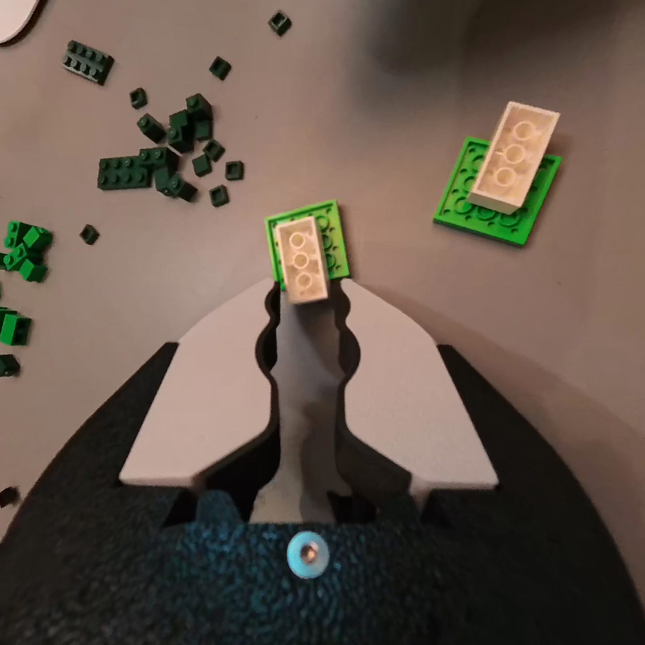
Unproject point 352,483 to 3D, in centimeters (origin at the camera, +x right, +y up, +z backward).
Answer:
(0.6, -3.4, -7.7)

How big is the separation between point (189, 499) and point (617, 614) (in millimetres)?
65

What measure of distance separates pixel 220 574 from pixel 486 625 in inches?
1.33

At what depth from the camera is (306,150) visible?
15.4 centimetres

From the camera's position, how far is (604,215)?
4.97 inches

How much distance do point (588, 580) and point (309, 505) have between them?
0.11m

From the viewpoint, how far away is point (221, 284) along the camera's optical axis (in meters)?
0.16

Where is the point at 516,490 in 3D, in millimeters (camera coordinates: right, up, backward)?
(33, -29, -65)

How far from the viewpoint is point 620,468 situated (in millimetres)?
124

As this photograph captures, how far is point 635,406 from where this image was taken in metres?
0.12

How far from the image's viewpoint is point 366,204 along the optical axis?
147 millimetres

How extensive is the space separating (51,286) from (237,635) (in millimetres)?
213

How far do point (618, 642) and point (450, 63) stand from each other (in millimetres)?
170

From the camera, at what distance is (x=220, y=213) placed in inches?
6.46

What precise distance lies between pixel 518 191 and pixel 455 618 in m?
0.12

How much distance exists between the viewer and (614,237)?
0.12 m

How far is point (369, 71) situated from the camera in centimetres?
14.8

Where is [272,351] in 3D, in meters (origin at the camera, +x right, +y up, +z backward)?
(-0.015, -0.008, -0.106)
